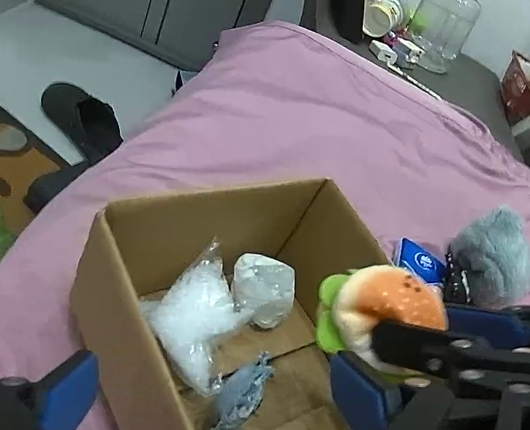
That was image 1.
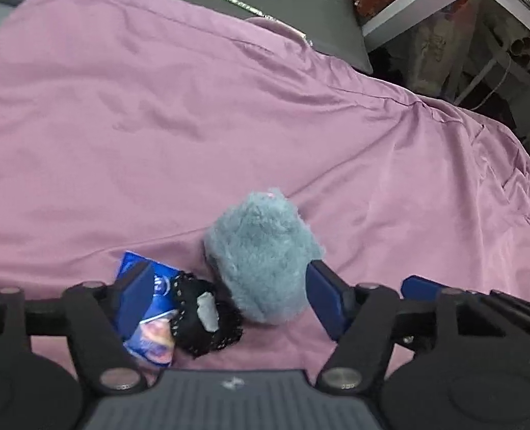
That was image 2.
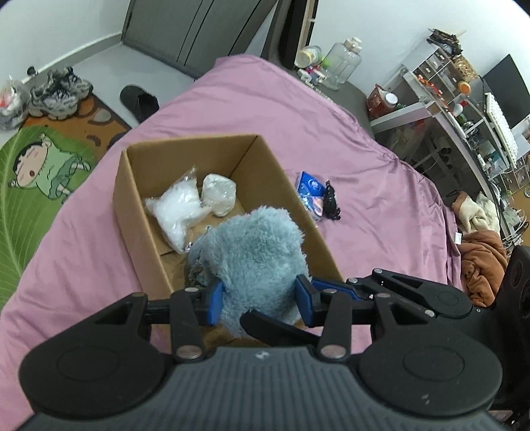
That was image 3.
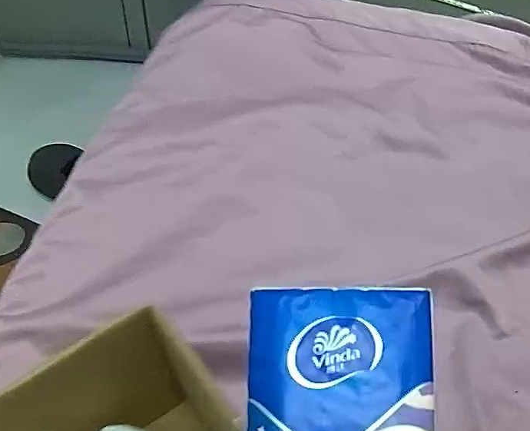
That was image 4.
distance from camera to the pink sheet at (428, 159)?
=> 41.4 cm
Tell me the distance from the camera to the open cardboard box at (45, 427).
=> 24.5 cm
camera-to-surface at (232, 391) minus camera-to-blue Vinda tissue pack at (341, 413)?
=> 17.5 cm
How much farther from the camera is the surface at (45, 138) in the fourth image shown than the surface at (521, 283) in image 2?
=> 78.9 cm
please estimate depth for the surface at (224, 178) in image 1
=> 41.1 cm
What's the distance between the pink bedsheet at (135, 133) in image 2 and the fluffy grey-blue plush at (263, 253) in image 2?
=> 17.1 cm
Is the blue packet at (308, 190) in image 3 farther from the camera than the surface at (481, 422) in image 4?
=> Yep
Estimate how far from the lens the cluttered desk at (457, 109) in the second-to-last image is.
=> 75.1 cm
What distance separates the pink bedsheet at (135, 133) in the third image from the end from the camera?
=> 31.6 cm
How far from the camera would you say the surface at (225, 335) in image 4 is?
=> 32.3 cm
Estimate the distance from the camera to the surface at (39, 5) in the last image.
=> 134.7 cm
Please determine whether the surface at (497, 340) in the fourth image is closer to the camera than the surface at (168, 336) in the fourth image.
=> Nope
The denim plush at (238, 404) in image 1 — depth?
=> 24.0 cm
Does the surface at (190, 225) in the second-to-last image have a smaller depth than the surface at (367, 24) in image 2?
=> Yep
